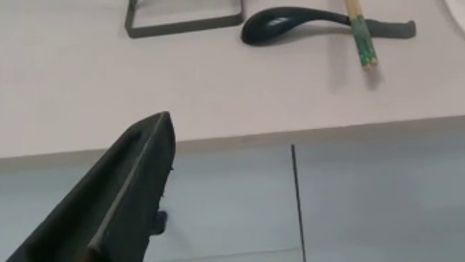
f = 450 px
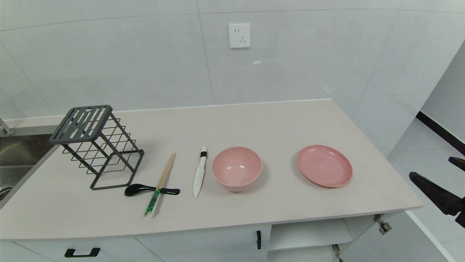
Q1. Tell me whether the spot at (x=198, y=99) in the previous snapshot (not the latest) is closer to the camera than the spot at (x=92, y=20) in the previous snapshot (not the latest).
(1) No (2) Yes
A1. 2

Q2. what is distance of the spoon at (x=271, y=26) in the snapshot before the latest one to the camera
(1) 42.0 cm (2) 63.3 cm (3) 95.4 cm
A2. 1

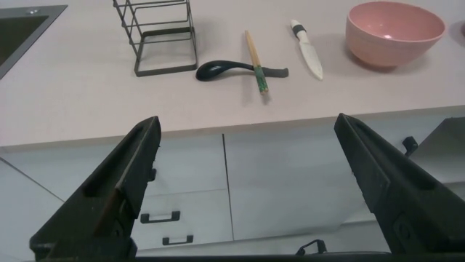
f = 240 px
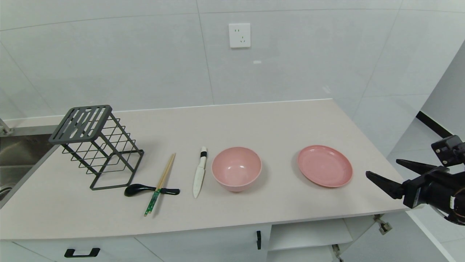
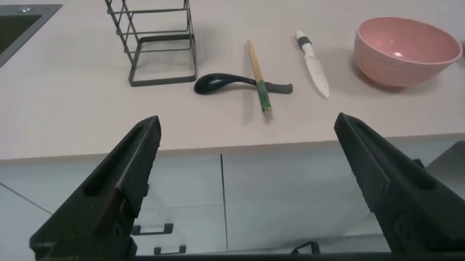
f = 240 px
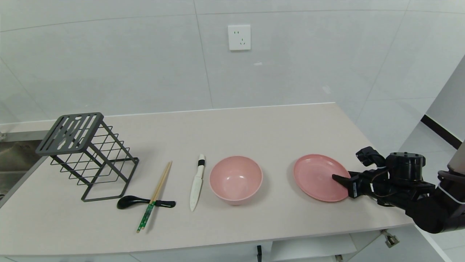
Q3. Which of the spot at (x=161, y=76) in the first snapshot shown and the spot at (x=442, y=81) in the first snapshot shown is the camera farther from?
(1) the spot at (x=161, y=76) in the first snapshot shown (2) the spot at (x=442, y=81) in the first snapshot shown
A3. 1

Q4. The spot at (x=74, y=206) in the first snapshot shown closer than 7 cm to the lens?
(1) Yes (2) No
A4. 2

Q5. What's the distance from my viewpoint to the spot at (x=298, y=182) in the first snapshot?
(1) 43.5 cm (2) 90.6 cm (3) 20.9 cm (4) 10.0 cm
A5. 1

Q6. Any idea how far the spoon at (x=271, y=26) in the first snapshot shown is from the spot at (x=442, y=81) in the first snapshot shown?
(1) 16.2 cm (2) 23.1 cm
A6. 1

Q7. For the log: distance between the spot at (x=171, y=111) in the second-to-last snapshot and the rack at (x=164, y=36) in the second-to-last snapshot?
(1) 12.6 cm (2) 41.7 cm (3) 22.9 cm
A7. 3

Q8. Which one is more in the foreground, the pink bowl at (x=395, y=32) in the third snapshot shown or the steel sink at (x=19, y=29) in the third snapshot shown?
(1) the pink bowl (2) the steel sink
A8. 1

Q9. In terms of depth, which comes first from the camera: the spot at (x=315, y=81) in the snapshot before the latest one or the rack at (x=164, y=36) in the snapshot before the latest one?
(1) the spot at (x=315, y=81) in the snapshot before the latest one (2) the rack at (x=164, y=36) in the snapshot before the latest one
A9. 1

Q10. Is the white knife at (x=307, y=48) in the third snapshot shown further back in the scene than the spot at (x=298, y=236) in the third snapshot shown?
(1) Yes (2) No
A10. 2

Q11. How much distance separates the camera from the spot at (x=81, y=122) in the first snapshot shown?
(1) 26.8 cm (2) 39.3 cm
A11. 2

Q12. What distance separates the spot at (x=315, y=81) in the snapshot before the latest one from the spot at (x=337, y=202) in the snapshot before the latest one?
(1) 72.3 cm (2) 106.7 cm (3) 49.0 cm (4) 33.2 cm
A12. 4

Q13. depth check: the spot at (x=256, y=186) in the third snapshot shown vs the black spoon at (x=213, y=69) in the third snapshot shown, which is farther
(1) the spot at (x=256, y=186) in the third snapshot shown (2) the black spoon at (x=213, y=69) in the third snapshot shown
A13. 1

